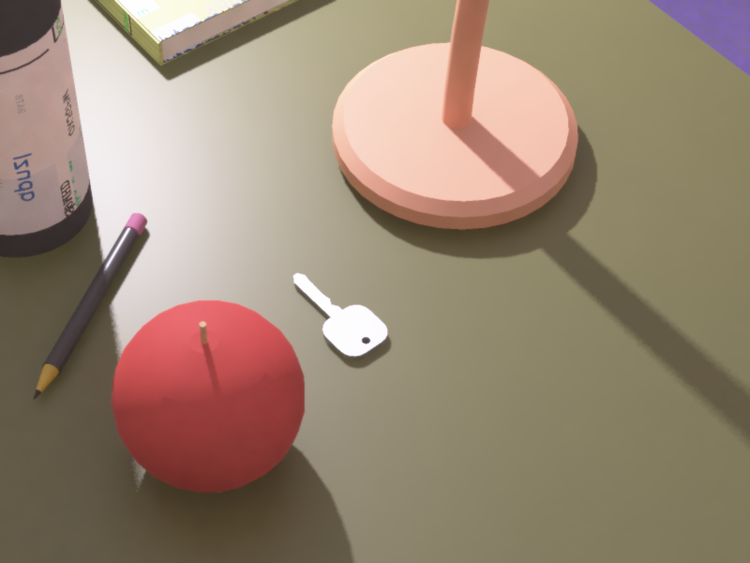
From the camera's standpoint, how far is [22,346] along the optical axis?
2.158 ft

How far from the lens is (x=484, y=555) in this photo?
0.600m

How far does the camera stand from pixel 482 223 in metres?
0.699

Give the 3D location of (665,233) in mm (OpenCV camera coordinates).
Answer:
(131, -22, 709)

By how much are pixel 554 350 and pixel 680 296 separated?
0.212ft

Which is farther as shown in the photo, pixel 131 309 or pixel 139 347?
pixel 131 309

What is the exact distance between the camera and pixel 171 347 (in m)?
0.576

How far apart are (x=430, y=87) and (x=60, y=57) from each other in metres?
0.187

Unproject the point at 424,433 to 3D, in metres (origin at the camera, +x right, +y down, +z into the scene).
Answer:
(0.020, 0.061, 0.635)

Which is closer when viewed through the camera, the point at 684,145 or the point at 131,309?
the point at 131,309

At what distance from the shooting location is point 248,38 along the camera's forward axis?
30.89 inches

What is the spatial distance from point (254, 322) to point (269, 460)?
0.170ft

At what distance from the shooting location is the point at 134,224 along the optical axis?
0.693m

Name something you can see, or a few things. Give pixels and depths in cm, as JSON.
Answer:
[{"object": "pen", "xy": [91, 301], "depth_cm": 66.5}]

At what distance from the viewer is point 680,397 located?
2.134 ft

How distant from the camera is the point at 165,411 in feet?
1.866

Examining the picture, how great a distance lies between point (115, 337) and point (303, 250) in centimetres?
9.2

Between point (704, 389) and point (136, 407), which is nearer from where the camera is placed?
point (136, 407)
